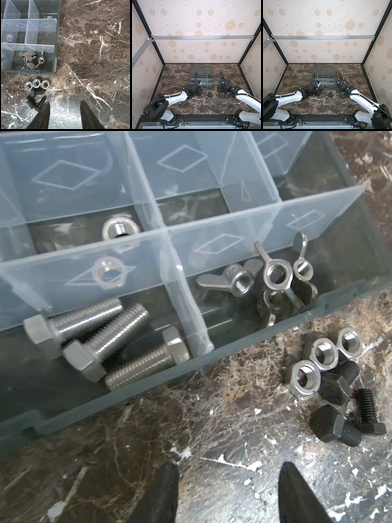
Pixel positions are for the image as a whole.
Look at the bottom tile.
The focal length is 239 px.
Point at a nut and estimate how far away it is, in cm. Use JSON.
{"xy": [117, 230], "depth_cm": 16.4}
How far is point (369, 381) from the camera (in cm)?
20.1
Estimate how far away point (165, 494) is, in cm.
7.7
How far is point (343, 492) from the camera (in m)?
0.175
